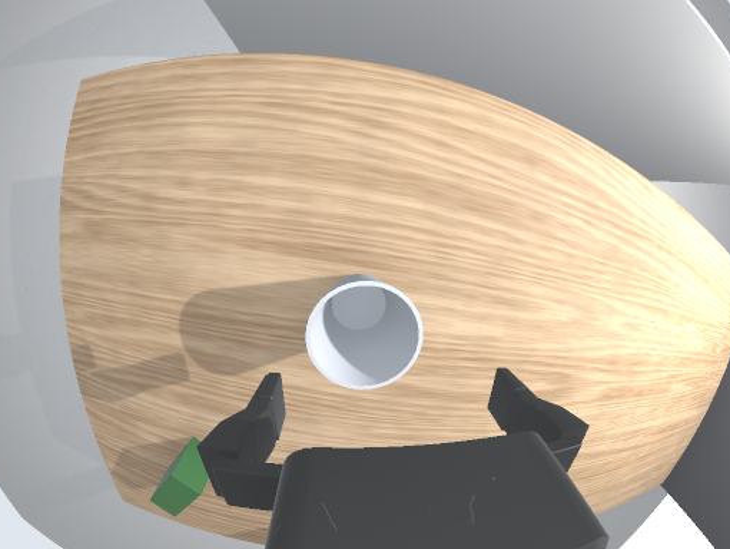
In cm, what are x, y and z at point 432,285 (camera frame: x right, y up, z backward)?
(6.3, -1.0, -27.9)

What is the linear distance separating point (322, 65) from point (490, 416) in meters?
0.413

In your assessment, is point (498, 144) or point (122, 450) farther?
point (122, 450)

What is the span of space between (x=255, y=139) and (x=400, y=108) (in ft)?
0.428

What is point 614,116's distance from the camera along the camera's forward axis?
547 mm

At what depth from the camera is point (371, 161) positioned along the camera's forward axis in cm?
25.3

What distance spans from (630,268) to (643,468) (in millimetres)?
596

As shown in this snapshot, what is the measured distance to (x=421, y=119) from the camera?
24.8cm

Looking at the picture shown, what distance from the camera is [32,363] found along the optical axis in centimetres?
86.4

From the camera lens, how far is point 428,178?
25.9 centimetres

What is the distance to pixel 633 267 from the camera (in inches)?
11.60

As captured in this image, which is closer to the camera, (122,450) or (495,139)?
(495,139)

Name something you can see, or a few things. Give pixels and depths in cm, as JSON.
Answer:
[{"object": "box", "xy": [182, 480], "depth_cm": 23.1}, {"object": "cup", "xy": [364, 333], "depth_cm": 27.2}]

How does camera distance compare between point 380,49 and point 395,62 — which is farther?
point 395,62

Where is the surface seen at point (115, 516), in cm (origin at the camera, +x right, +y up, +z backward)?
(-175.9, -167.2, -111.5)

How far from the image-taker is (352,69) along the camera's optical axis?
234mm

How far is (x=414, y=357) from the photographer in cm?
20.2

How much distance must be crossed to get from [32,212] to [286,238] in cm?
148.8
